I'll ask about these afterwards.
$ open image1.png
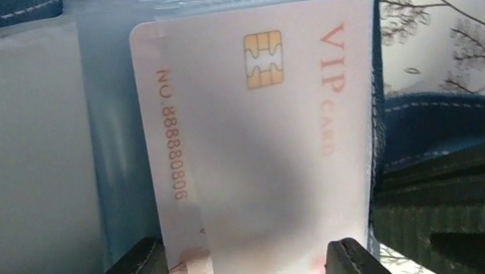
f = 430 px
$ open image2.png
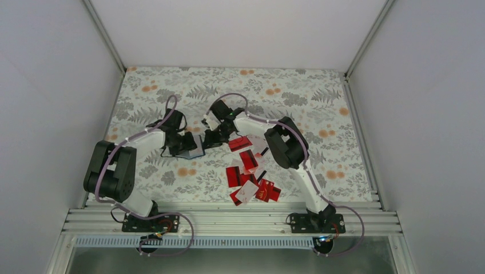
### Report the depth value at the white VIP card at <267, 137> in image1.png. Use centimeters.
about 9.4 cm

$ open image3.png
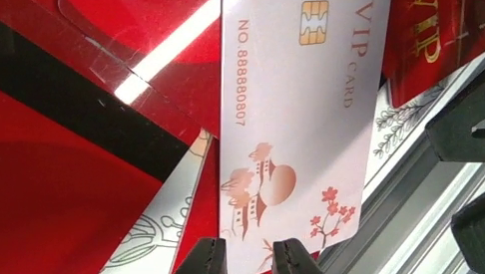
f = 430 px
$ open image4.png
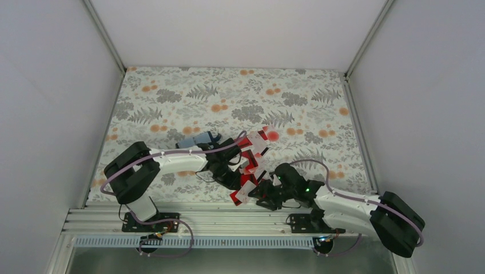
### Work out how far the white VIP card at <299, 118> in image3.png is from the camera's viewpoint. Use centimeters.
about 12.2 cm

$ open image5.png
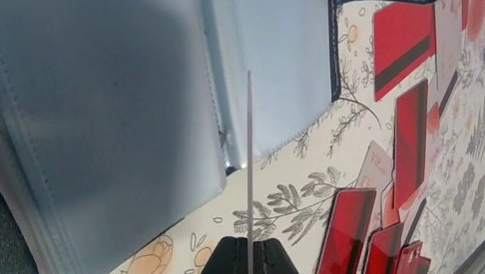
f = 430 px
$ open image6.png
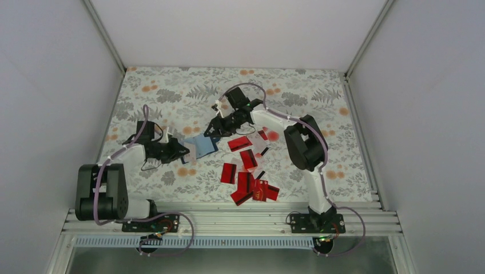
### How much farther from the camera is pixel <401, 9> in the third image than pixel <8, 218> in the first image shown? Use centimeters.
4.3 cm

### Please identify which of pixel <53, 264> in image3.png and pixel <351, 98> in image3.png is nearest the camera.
pixel <53, 264> in image3.png

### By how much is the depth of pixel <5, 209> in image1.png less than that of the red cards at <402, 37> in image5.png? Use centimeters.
17.8 cm

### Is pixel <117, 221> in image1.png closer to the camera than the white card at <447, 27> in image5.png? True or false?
true

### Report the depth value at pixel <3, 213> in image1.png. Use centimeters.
about 8.6 cm

